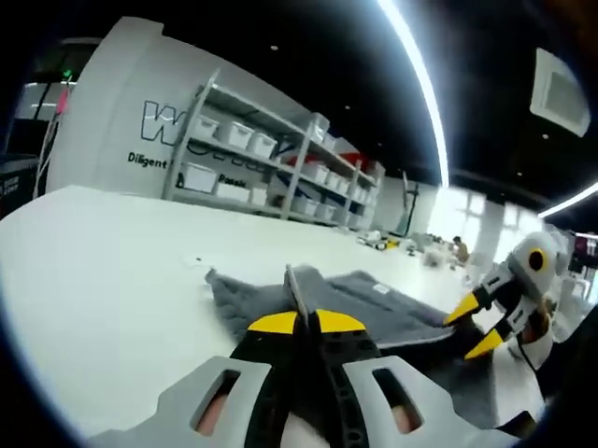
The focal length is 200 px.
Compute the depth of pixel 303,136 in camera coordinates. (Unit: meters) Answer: Pixel 303,136 sits about 2.84 metres away.
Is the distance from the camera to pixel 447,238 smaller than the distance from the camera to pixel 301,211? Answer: No.
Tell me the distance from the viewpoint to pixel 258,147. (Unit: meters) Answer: That's 2.39 metres.
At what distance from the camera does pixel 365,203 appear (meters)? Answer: Somewhere near 4.61 metres.
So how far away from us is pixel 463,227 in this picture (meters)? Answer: That's 4.32 metres.
